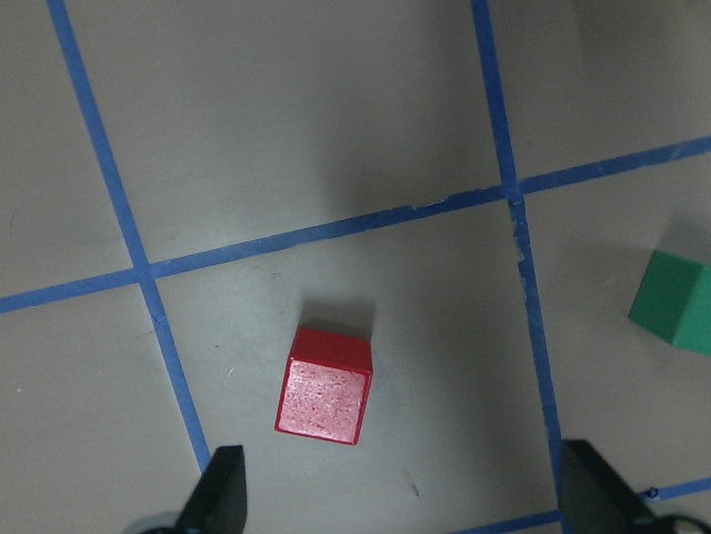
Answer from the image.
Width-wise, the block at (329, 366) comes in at 0.05 metres.
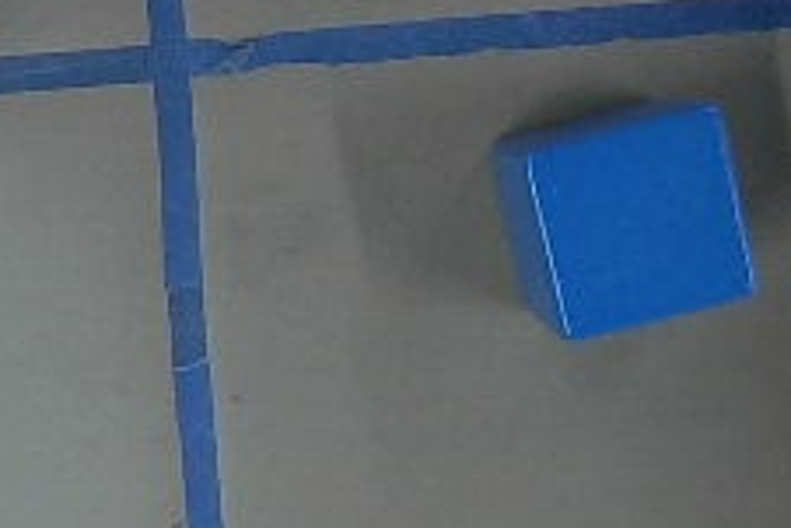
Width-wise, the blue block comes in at 0.06 metres.
